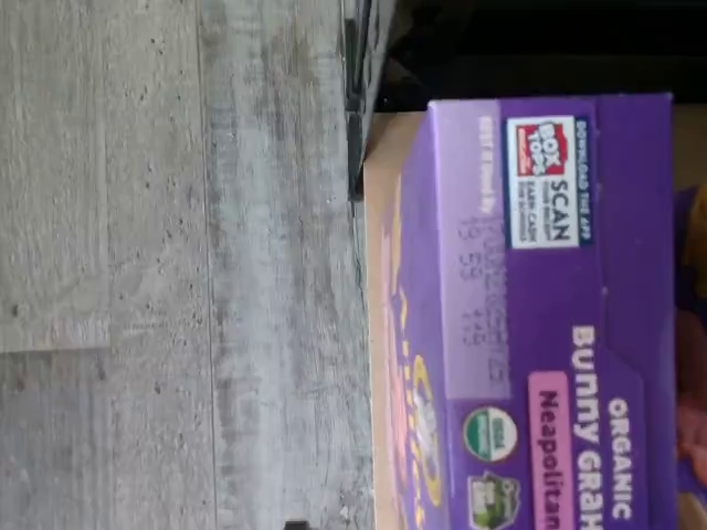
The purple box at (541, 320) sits 12.5 centimeters from the camera.
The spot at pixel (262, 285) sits 39.6 centimeters from the camera.
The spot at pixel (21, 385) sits 38.3 centimeters from the camera.
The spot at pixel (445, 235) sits 12.7 centimeters from the camera.
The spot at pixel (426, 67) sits 27.8 centimeters from the camera.
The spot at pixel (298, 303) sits 39.6 centimeters from the camera.
